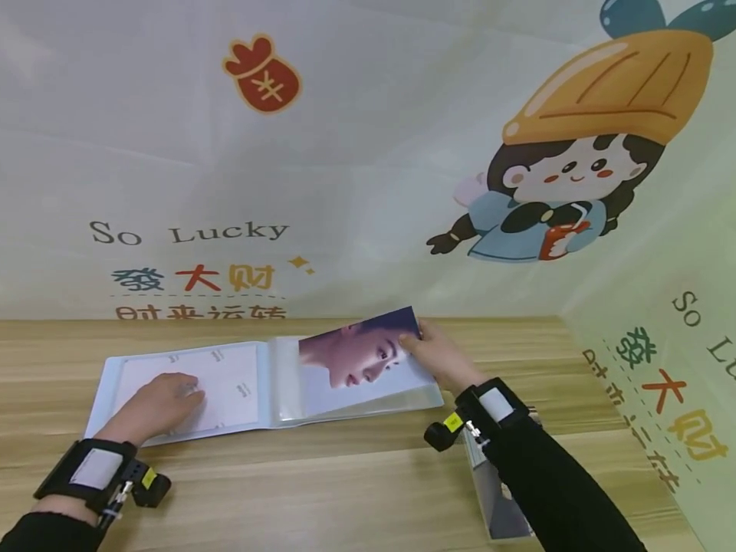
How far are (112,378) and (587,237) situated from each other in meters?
0.71

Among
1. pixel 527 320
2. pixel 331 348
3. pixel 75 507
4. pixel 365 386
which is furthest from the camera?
pixel 527 320

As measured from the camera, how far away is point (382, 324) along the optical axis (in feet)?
1.88

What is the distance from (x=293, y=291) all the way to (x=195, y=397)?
8.18 inches

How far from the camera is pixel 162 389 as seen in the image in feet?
1.49

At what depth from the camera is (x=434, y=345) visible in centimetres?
48.1

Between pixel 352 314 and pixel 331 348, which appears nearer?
pixel 331 348

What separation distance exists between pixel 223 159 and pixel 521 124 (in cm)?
30.0

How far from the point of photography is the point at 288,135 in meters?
0.36

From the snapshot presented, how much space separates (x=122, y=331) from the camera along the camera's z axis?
2.029 feet

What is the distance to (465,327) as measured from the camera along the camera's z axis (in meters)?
0.67

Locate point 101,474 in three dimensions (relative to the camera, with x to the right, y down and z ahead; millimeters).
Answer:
(-230, 191, 346)

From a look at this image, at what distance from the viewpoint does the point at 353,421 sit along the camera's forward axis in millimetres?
556

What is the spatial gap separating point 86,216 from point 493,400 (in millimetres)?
481

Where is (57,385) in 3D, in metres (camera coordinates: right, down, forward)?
(-0.414, 0.162, 0.536)

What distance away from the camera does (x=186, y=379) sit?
1.656 ft

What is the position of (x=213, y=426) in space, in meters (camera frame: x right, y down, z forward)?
(-0.198, 0.215, 0.512)

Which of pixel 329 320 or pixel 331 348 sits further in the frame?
pixel 329 320

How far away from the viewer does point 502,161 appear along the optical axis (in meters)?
0.43

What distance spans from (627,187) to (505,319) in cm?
30.7

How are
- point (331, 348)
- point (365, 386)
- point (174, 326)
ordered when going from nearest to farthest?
1. point (365, 386)
2. point (331, 348)
3. point (174, 326)

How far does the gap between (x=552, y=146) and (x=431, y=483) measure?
47.1 centimetres

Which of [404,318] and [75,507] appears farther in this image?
[404,318]
